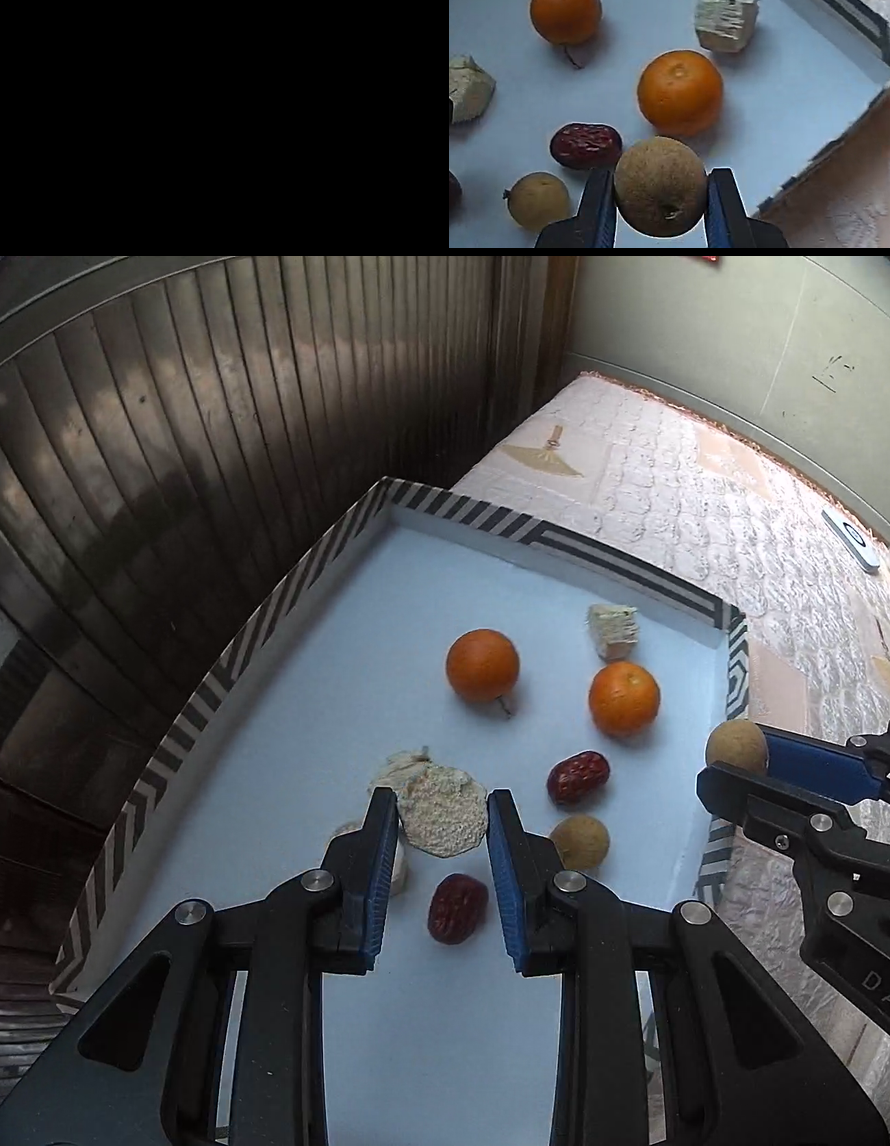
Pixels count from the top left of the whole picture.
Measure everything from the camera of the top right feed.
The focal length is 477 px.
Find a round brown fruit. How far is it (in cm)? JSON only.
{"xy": [660, 186], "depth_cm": 11.1}
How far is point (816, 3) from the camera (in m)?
0.200
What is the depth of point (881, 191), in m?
0.172
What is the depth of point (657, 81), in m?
0.181
